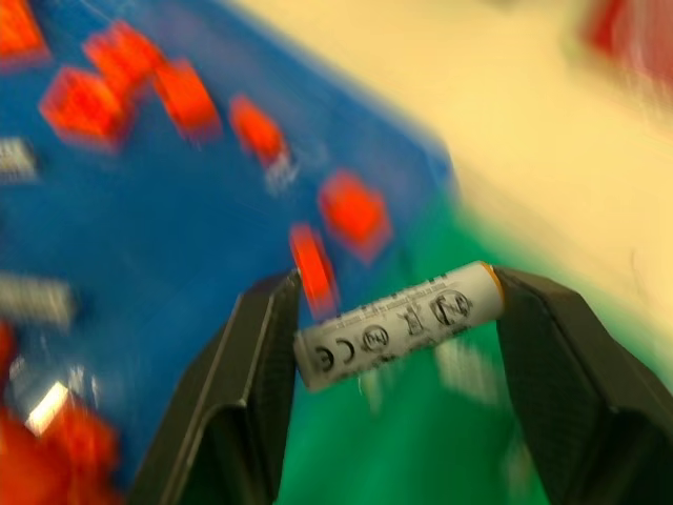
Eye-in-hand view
how much further back is the battery at column 395, row 326 compared to the spot at pixel column 194, row 390
(in centimetres)
Answer: 2.8cm
For my depth test, please say which of the spot at pixel column 239, row 317 and the spot at pixel column 209, row 109 is the farther object.
Answer: The spot at pixel column 209, row 109
which is nearer, the spot at pixel column 62, row 104 or the spot at pixel column 73, row 463
Answer: The spot at pixel column 73, row 463
Could you estimate how far the spot at pixel column 64, row 348 is from the camera (centimetres)?
Answer: 17.4cm
The spot at pixel column 320, row 288 is how far from the camera (centimetres)?
Answer: 19.6cm
Can you measure the spot at pixel column 73, row 463 to the battery at column 395, row 326 (centimetres)?
Answer: 14.0cm
Q: distance between the spot at pixel column 64, row 348 and the spot at pixel column 320, row 288 (centimetres)?
Answer: 11.2cm
